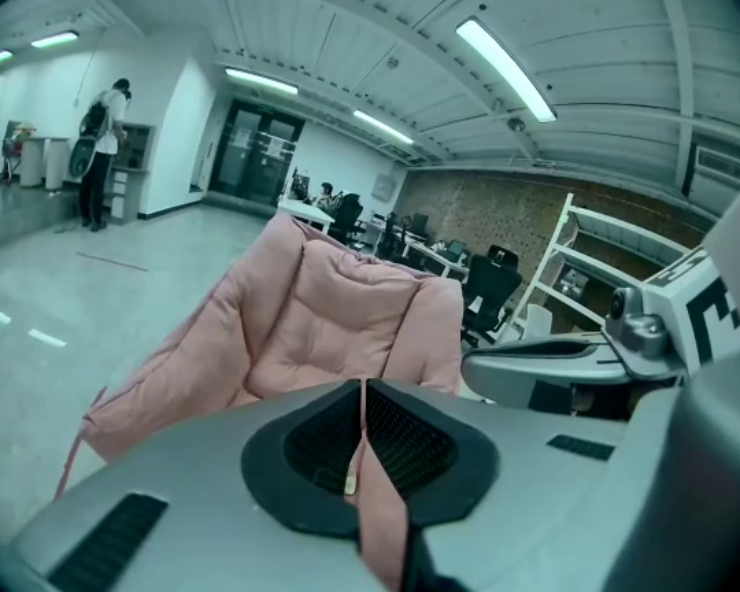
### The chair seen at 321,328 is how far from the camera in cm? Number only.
60

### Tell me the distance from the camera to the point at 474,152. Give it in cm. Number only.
321

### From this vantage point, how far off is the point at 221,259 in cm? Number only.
204

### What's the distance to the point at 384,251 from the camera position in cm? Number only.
374

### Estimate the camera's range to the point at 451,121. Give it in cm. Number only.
255

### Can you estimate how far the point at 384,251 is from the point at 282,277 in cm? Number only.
332

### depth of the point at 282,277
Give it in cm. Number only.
55

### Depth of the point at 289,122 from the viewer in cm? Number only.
345

